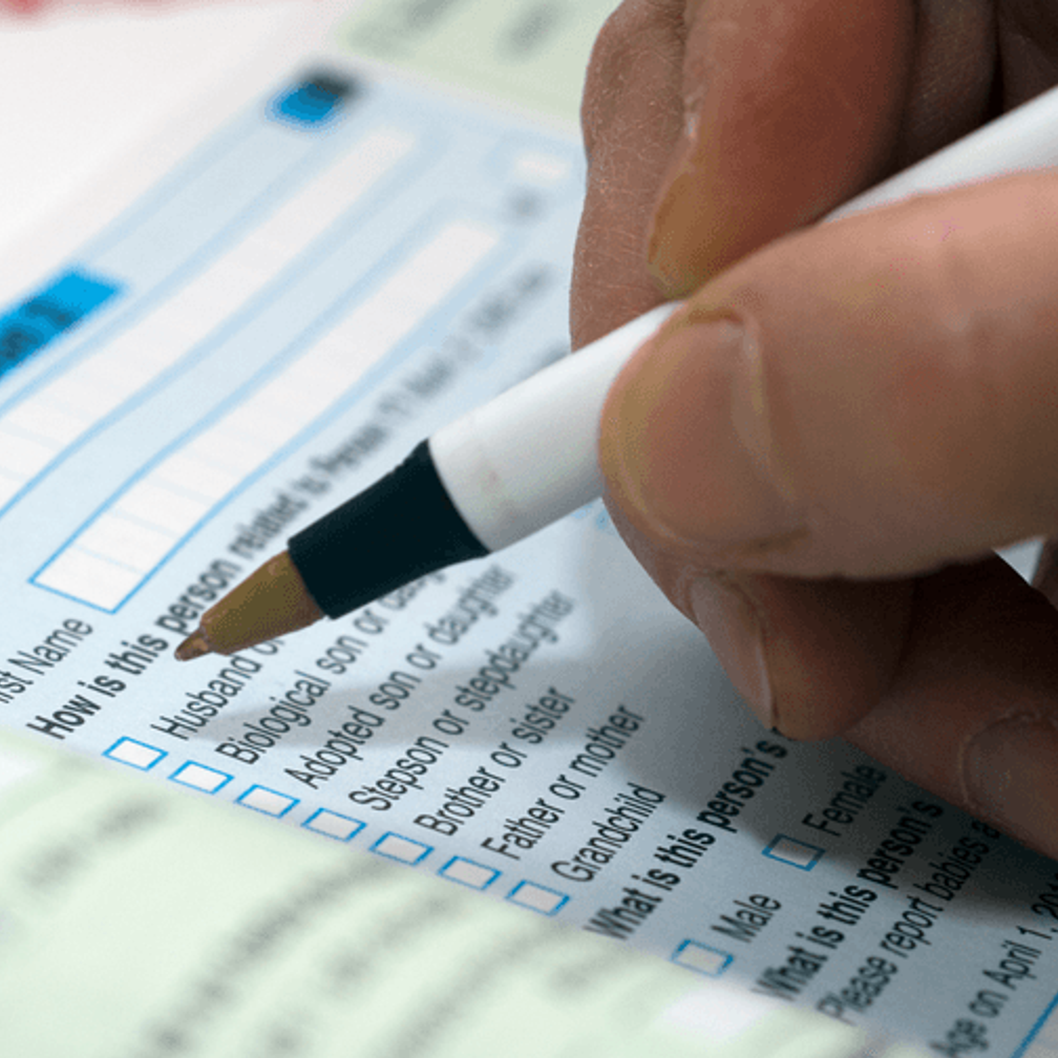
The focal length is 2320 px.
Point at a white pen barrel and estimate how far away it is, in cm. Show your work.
Pixel: (536, 441)
Edges: (464, 519), (664, 305)
Span in the image = sqrt((664 - 464)**2 + (519 - 305)**2) = 293 px
True span ~ 1.6 cm
Depth = focal length * true span / span in the image = 2320 * 1.6 / 293 = 12.7 cm
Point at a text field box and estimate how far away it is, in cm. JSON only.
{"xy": [133, 355], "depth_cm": 16.3}
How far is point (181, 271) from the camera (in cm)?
17.1
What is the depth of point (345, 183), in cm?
18.2
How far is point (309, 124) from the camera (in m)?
0.188
